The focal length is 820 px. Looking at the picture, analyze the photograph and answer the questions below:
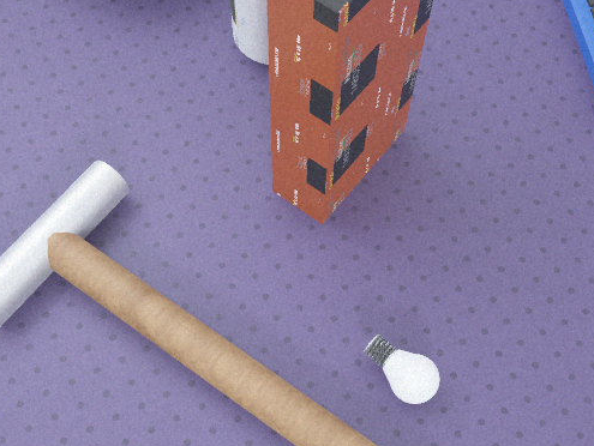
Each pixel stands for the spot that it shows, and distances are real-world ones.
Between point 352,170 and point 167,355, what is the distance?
15.2 cm

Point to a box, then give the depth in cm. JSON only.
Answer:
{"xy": [347, 47], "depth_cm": 37.0}

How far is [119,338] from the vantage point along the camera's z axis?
46.3cm

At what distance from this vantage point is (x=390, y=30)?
0.405m

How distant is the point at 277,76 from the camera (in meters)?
0.409

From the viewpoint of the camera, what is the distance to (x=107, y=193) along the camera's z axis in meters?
0.484

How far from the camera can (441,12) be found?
583 mm

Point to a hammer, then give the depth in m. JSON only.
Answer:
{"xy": [213, 359], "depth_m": 0.431}

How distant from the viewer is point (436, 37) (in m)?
0.572

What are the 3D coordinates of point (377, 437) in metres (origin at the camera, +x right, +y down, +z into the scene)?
(0.043, 0.116, 0.437)

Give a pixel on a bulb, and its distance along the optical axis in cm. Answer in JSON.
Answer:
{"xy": [405, 371], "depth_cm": 42.9}

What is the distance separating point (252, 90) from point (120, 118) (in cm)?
8.8

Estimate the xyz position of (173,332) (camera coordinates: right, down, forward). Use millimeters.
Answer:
(-67, 59, 439)

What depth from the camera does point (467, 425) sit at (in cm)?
44.1

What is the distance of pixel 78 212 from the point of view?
47.4 centimetres
